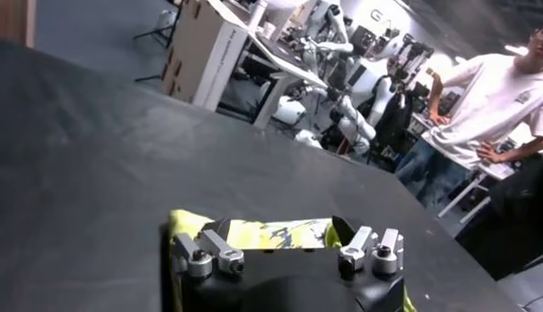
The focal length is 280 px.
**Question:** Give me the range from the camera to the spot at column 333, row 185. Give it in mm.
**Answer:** 601 mm

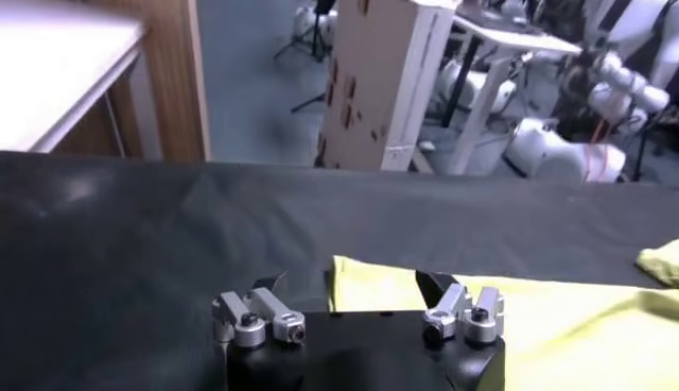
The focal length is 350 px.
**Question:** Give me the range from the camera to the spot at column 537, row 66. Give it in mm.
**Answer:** 3953 mm

